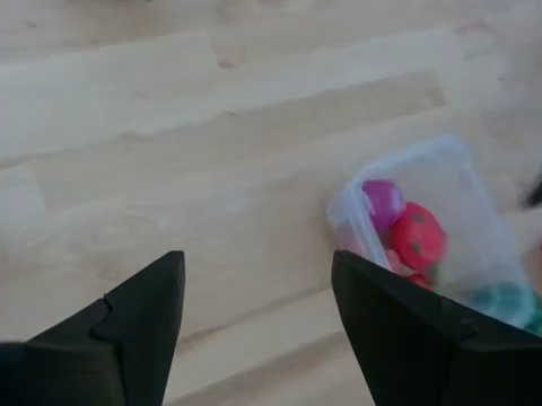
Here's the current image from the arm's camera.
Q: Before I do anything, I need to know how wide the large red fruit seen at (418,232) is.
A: About 52 mm.
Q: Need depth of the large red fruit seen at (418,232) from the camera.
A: About 334 mm.
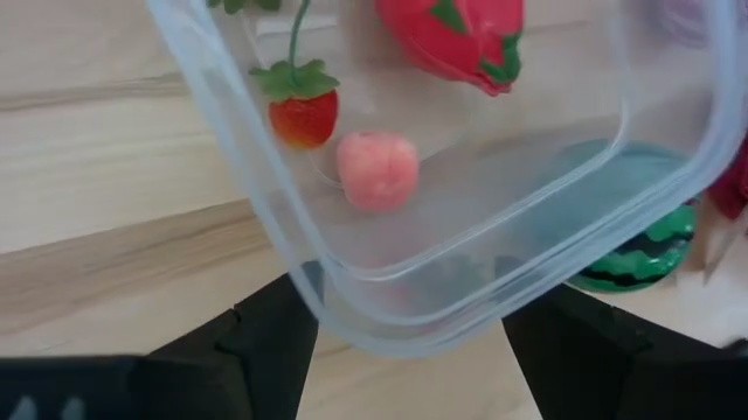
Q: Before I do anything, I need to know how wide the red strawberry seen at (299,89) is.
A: About 25 mm.
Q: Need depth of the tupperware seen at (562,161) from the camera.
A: About 186 mm.
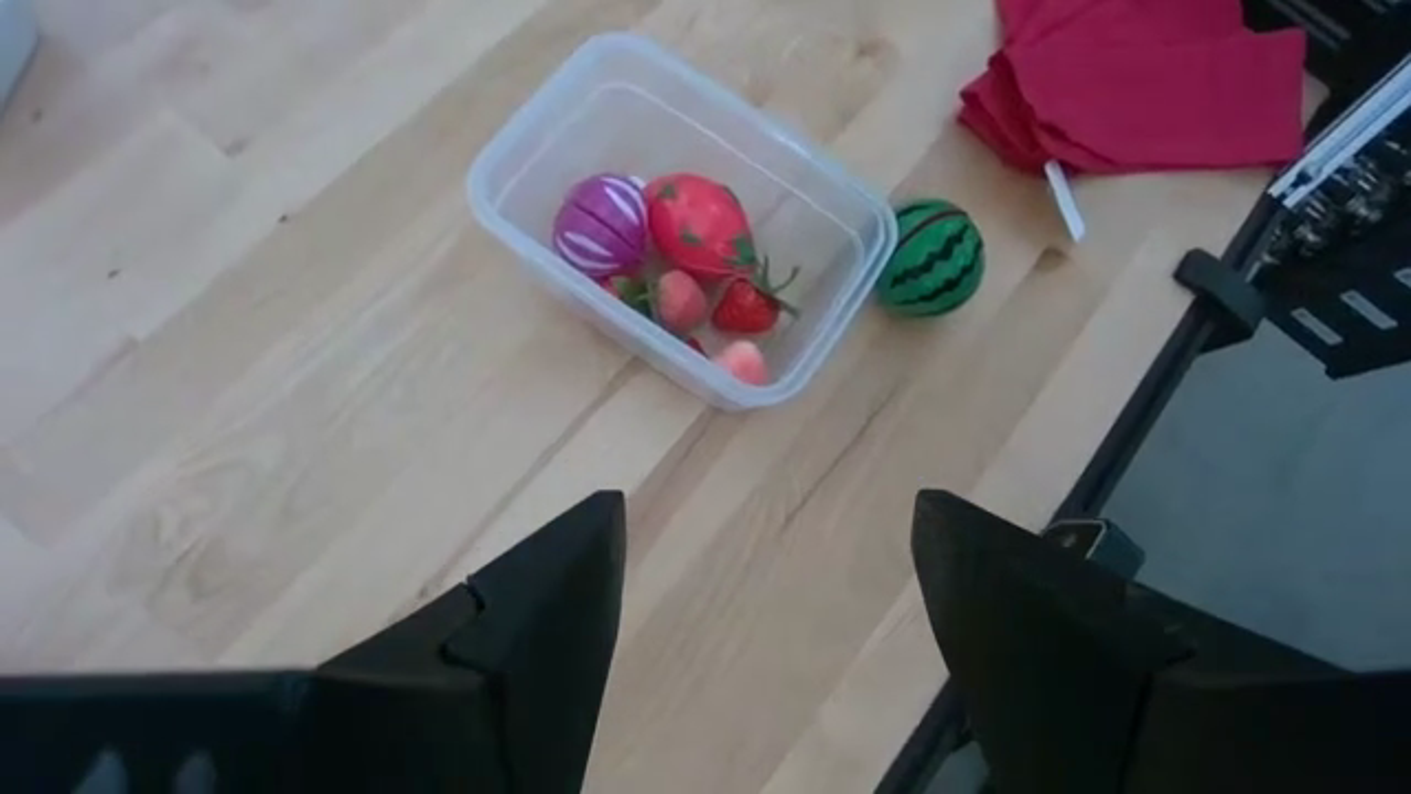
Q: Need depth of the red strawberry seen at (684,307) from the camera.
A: About 366 mm.
